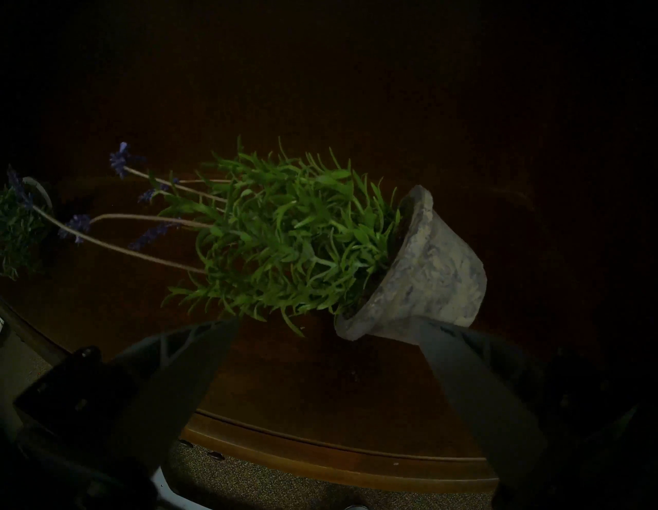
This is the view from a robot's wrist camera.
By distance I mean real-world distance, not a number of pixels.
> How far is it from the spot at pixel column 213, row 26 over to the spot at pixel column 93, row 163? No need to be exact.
~36 cm
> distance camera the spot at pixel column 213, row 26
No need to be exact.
Depth: 22 cm.
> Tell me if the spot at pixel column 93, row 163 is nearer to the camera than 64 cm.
yes
